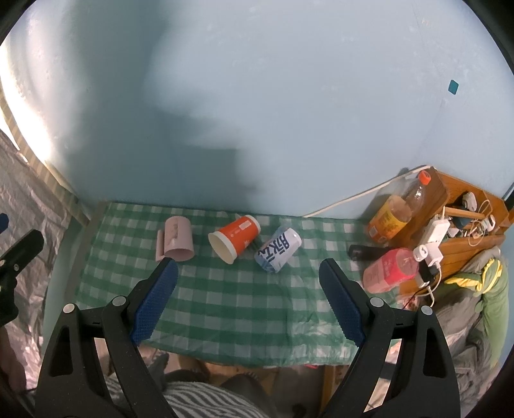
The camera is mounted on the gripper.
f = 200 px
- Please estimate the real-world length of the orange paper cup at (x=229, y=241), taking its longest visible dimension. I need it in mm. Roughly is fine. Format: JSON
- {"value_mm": 126}
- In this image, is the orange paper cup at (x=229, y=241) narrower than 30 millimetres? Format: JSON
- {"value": false}
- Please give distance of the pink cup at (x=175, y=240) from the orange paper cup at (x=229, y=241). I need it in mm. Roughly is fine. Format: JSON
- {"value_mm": 123}
